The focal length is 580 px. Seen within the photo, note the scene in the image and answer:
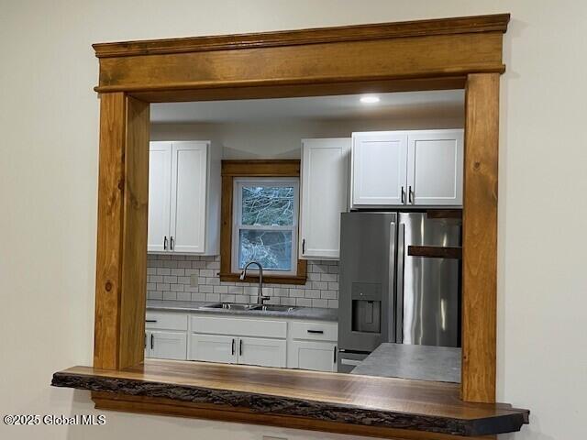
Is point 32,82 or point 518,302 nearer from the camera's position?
point 518,302

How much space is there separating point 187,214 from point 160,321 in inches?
36.9

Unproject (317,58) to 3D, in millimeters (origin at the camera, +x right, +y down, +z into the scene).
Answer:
(72, -479, 1727)

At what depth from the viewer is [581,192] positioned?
153 cm

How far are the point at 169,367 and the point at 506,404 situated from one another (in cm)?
104

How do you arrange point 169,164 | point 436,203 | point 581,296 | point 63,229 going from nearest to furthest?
1. point 581,296
2. point 63,229
3. point 436,203
4. point 169,164

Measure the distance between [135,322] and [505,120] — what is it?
132cm

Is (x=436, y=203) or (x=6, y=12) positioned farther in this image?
(x=436, y=203)

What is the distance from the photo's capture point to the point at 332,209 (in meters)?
4.76

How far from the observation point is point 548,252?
5.07ft

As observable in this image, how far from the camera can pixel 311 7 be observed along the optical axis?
5.76 ft

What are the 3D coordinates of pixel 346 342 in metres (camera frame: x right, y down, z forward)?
(0.39, 0.90, 4.30)

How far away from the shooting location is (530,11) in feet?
5.18

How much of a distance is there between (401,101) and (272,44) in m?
2.77

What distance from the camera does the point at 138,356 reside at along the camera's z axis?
1.98m

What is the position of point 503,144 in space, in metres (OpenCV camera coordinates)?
(0.57, -0.21, 1.58)

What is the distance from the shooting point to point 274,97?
6.34 ft

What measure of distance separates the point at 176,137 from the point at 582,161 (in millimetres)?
4391

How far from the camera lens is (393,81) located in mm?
1696

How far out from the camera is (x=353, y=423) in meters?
1.51

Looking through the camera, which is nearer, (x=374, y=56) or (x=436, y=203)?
(x=374, y=56)

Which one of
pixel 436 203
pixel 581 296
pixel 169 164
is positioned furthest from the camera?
pixel 169 164

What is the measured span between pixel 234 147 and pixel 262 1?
11.7 ft
